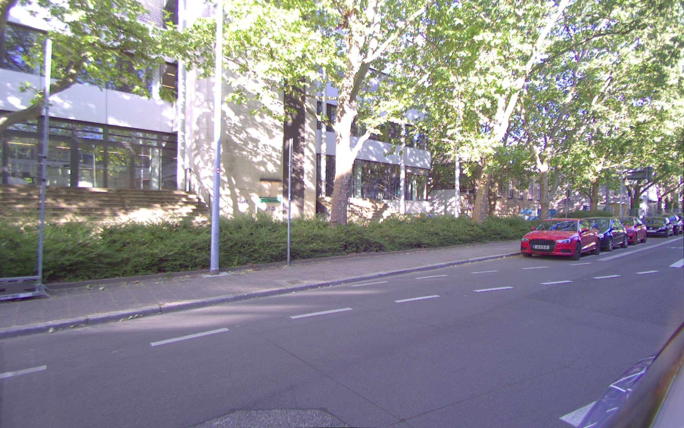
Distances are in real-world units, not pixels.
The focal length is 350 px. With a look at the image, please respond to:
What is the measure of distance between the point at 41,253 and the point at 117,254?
1.23m

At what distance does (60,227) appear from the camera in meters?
7.99

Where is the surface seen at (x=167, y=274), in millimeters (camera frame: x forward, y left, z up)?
(7489, 3599, -1320)

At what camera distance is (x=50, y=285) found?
6.25 m

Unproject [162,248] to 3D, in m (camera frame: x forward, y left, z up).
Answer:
(7.82, 3.87, -0.82)

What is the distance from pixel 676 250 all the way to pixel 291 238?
15912 mm

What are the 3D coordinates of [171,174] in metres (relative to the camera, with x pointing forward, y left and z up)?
(21.61, 10.16, 2.08)

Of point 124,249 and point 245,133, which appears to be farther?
point 245,133

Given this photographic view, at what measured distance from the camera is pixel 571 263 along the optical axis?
10688 mm

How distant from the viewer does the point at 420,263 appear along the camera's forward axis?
10.2 m

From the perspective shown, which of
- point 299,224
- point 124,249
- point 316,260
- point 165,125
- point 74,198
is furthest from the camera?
point 165,125

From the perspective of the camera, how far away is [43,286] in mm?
6091

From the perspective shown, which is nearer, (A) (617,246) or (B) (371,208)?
(A) (617,246)

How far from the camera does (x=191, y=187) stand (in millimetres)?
16951

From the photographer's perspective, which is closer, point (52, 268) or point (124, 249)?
point (52, 268)

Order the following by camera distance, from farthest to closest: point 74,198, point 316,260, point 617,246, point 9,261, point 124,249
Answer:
point 617,246, point 74,198, point 316,260, point 124,249, point 9,261

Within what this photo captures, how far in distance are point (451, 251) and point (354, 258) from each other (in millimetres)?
4194

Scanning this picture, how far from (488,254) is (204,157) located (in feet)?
42.1

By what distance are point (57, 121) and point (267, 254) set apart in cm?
1864

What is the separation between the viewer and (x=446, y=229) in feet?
49.3

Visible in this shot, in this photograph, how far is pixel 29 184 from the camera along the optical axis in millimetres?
12939

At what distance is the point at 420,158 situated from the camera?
33672 mm

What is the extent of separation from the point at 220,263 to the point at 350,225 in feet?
15.3
